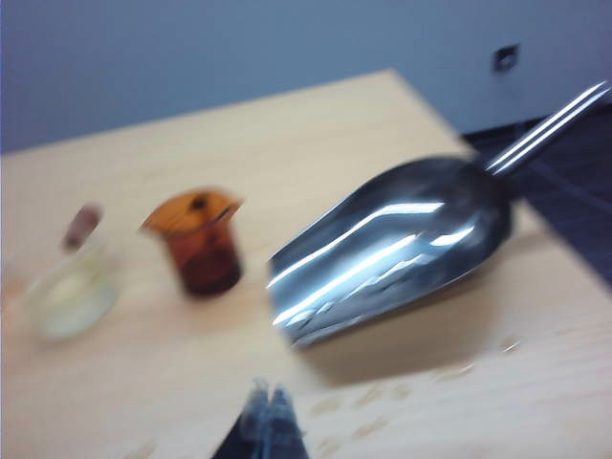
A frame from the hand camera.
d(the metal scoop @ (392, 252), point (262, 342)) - 107 mm.
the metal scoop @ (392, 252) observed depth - 302 mm.
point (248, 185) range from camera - 460 mm.
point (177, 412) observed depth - 254 mm.
